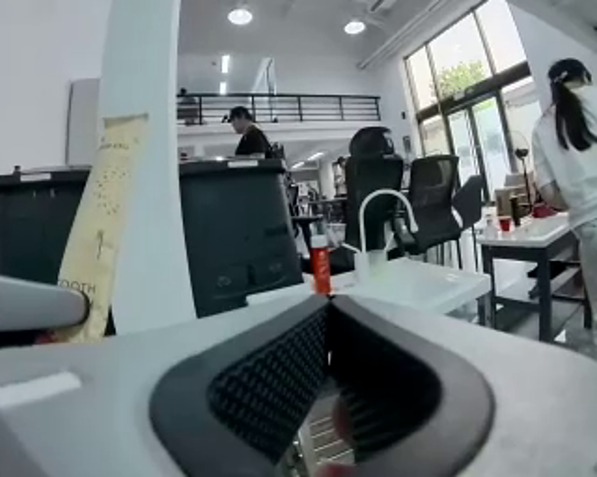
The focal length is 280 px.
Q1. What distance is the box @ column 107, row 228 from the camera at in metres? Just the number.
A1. 0.20

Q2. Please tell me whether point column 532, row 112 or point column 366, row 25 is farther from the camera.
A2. point column 366, row 25

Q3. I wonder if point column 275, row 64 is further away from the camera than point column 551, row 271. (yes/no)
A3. yes

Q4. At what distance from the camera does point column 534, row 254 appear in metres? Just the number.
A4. 1.07

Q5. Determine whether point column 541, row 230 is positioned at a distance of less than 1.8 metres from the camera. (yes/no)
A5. yes

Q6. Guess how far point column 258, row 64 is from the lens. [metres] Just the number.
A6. 5.89

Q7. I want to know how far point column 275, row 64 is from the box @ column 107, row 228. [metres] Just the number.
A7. 6.96

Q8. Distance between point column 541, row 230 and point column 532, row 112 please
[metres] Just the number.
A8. 4.13

